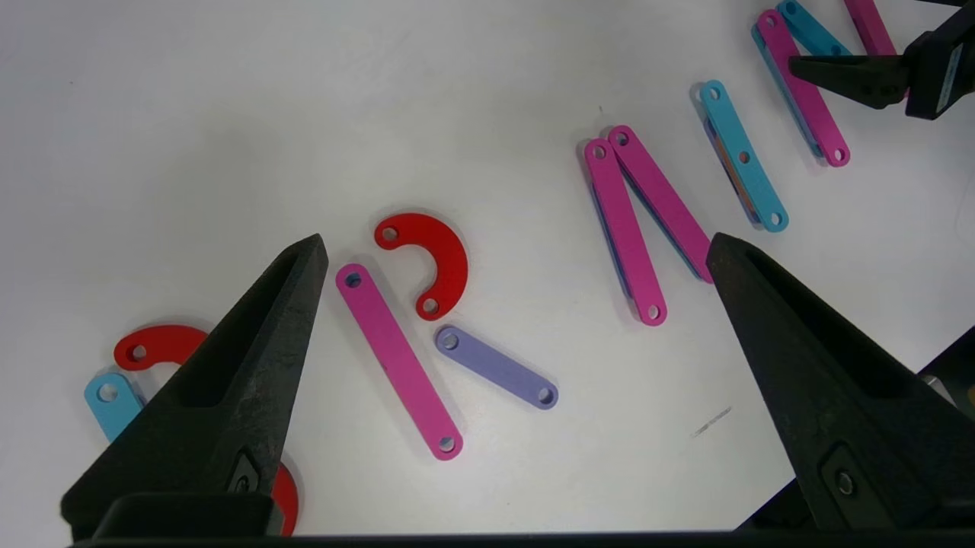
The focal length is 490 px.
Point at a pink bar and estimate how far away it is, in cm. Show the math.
Pixel: (353, 280)
Endpoints: (344, 266), (453, 458)
Span in the image = √((453 - 344)² + (458 - 266)²) = 221 px
Real span ≈ 13.1 cm
Distance = focal length × real span / span in the image = 490 × 13.1 / 221 = 29.0 cm
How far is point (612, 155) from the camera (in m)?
0.326
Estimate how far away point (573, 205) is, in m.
0.330
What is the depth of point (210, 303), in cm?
27.9
